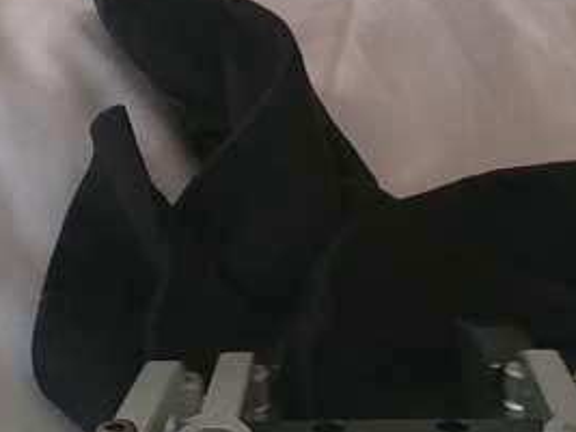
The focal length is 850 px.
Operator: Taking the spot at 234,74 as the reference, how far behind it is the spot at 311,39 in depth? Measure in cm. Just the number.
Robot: 8.9
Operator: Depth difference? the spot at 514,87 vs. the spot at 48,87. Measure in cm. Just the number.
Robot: 17.7
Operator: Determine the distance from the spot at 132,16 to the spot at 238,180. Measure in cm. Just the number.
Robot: 7.3
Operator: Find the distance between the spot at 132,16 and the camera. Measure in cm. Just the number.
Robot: 27.0
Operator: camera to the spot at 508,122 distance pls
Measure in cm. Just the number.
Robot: 39.5
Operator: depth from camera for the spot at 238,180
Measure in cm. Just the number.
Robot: 23.6
